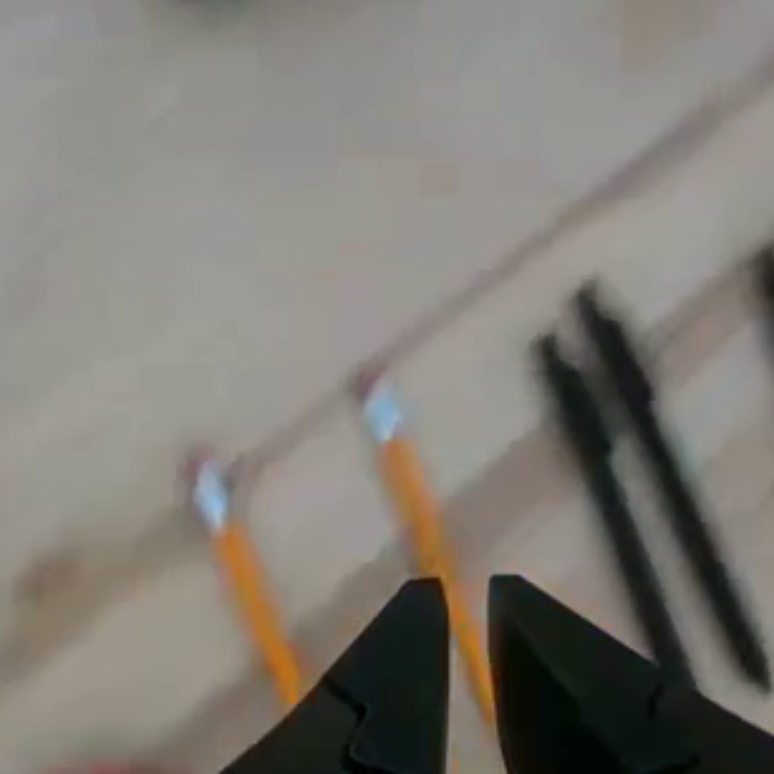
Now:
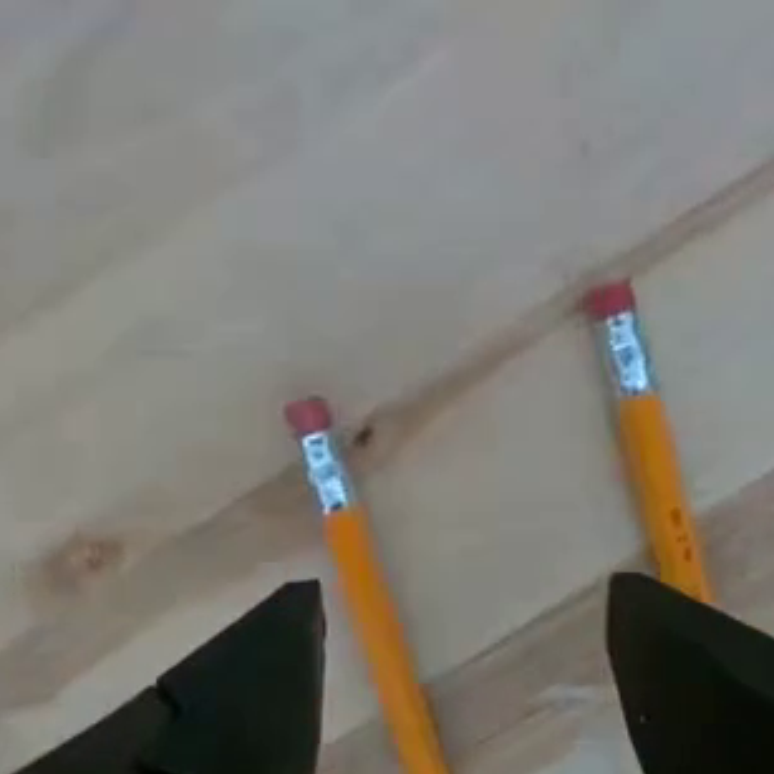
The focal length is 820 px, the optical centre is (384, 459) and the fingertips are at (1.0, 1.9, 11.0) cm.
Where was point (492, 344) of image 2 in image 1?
[307, 409]
